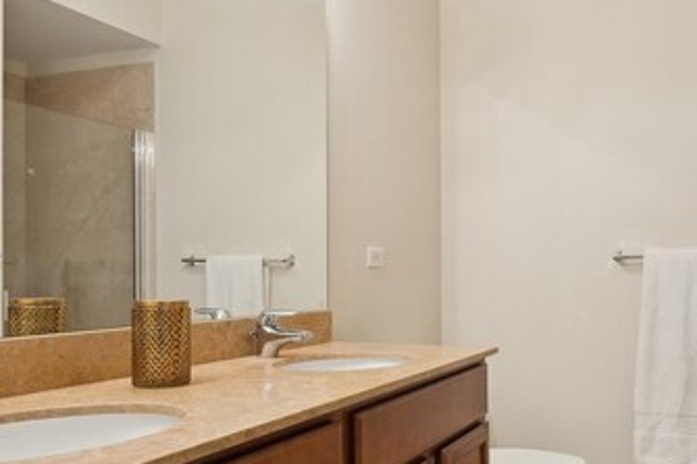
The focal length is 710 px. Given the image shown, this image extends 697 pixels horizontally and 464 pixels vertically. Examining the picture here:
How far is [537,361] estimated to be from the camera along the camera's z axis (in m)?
2.75

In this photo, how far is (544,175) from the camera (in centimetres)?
277

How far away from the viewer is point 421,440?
1.51 meters

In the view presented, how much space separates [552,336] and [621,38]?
120cm

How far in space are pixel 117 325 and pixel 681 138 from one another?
6.67ft

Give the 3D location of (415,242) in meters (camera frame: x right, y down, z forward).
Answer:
(0.27, 0.04, 2.76)

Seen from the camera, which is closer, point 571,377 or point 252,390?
point 252,390

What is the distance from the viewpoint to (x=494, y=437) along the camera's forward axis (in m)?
2.84

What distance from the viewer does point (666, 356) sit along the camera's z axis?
7.93 feet

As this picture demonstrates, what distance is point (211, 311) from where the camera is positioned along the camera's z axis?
5.93 ft

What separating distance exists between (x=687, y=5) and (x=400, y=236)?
139 centimetres

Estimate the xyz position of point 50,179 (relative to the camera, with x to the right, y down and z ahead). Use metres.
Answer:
(-0.54, -0.09, 1.44)

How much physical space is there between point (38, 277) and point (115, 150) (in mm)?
320

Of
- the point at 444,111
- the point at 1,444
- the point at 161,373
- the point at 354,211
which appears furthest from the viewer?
the point at 444,111

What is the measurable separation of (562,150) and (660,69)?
0.48 m

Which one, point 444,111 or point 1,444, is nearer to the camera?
point 1,444

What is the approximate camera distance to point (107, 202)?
5.21 ft

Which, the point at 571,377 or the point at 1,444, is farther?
the point at 571,377

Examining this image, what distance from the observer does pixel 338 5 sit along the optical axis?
2326 millimetres

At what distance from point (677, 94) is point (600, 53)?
347mm

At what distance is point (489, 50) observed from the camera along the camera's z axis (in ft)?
9.56

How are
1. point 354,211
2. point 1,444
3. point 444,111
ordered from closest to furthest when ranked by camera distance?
point 1,444
point 354,211
point 444,111

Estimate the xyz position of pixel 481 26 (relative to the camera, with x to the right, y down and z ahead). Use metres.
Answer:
(0.56, -0.86, 2.94)
